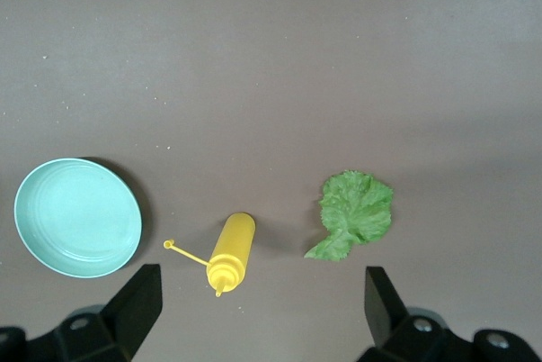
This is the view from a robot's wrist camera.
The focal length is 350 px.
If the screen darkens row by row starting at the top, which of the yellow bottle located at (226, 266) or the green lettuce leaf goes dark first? The green lettuce leaf.
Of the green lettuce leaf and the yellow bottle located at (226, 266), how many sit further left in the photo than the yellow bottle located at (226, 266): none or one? None.
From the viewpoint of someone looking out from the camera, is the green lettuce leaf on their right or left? Right.
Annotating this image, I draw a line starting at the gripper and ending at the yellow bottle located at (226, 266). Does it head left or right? Left.
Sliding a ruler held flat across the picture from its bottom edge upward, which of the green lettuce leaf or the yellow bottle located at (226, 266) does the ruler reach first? The yellow bottle.
